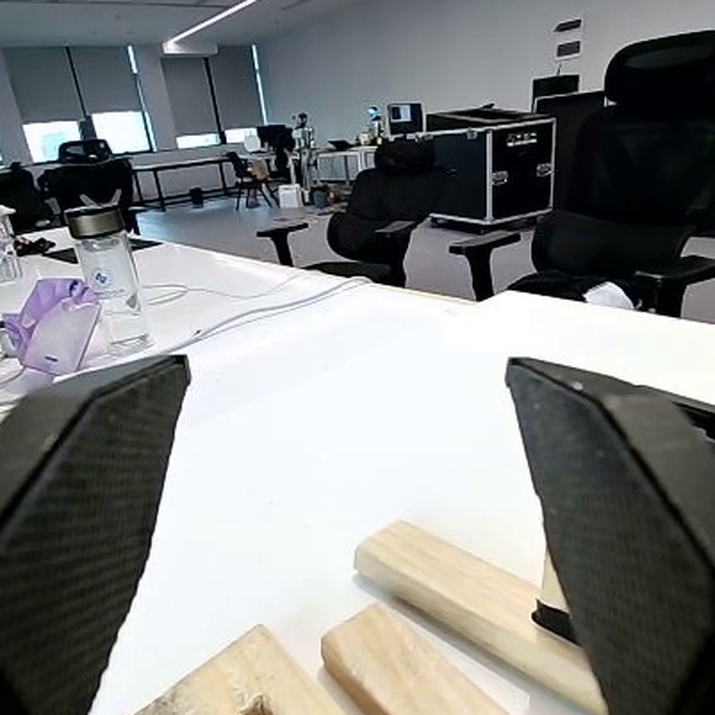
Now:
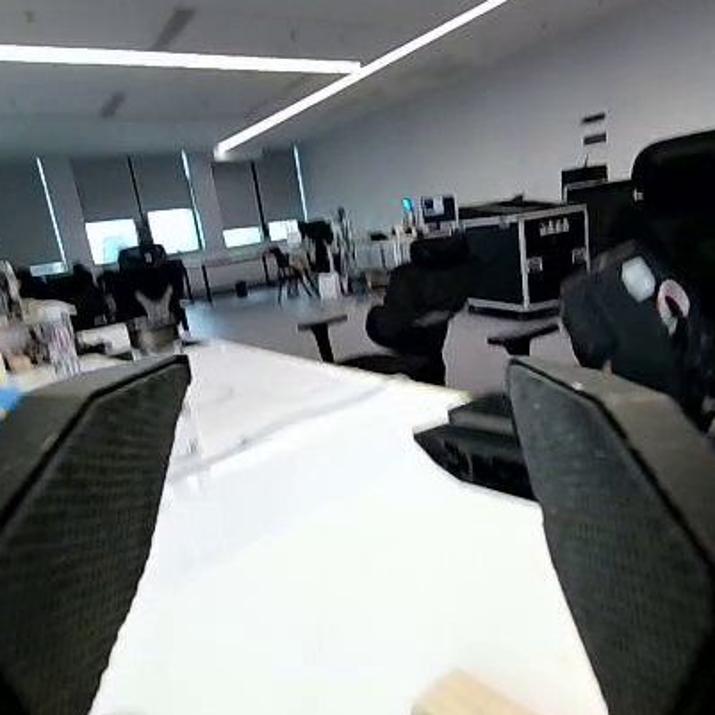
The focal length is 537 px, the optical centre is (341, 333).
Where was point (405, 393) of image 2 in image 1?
[366, 293]
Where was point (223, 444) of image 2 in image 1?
[177, 337]
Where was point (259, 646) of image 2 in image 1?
[212, 515]
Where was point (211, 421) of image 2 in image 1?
[164, 317]
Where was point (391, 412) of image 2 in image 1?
[352, 310]
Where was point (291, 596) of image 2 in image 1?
[245, 471]
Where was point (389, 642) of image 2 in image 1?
[342, 507]
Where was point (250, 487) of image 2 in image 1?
[205, 377]
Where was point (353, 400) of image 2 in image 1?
[314, 299]
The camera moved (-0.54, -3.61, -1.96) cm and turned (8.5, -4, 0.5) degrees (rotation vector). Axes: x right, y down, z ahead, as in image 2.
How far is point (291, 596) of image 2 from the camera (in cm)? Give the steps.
In image 1: (245, 471)
Lens distortion: small
Corrected for the turn = (245, 471) rotated by (-8.5, 4, -0.5) degrees = (281, 559)
Shift in y = 559 - 596 = -37 px
Pixels from centre = 559 - 333 = 226 px
Depth = (focal length * move down - pixels from centre * move ahead) / shift = (537 * (-3.61) - 226 * (-1.96)) / (-37) = (-1938.57 - (-442.96)) / (-37) = -1495.61 / (-37) = 40.4 cm
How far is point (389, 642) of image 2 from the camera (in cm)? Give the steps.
In image 1: (342, 507)
Lens distortion: small
Corrected for the turn = (342, 507) rotated by (-8.5, 4, -0.5) degrees = (383, 601)
Shift in y = 601 - 642 = -41 px
Pixels from centre = 601 - 333 = 268 px
Depth = (focal length * move down - pixels from centre * move ahead) / shift = (537 * (-3.61) - 268 * (-1.96)) / (-41) = (-1938.57 - (-525.28)) / (-41) = -1413.29 / (-41) = 34.5 cm
